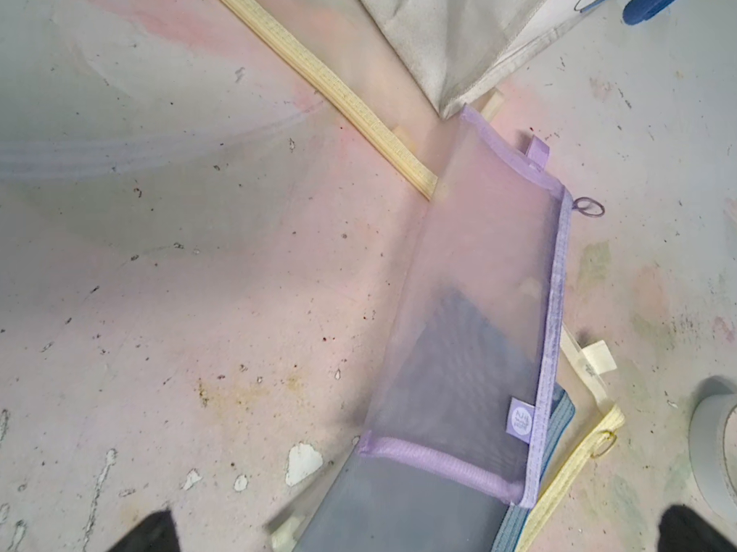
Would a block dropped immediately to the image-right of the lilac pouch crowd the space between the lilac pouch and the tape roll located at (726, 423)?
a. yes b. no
a
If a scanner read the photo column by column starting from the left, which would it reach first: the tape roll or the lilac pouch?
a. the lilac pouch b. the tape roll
a
